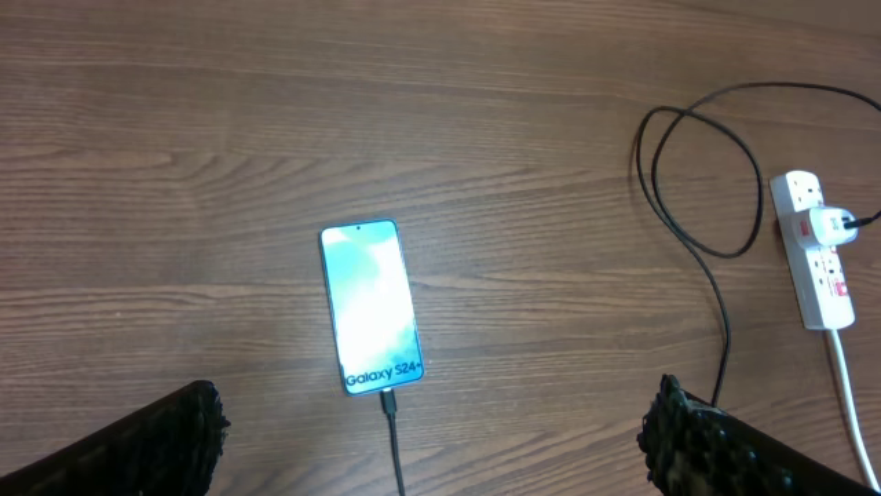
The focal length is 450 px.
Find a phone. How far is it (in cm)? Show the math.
Pixel: (362, 254)
Edges: (356, 223), (385, 387)
Size in the image = sqrt((385 - 356)^2 + (387 - 223)^2) = 167 px
True size: about 15.6 cm
Depth = focal length * true size / size in the image = 450 * 15.6 / 167 = 42.0 cm
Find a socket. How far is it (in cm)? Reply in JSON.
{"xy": [815, 263], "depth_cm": 56.3}
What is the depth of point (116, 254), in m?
0.382
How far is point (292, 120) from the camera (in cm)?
44.7
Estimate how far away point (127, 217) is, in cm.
39.0
